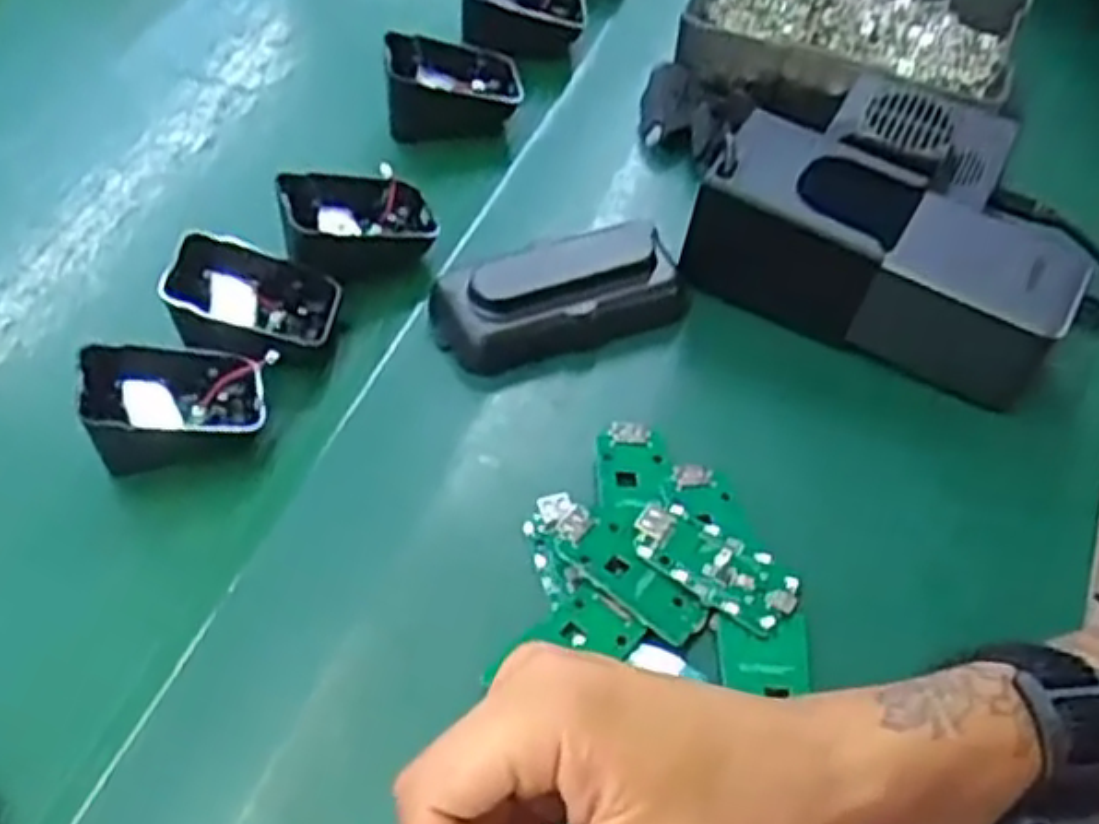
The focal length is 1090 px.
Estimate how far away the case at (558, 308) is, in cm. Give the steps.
Endpoints: (437, 340), (675, 265)
True span ≈ 10.8 cm
Apparent span = sqrt((675 - 437)^2 + (340 - 265)^2) = 250 px
Distance = focal length * true span / apparent span = 1090 * 10.8 / 250 = 47.1 cm
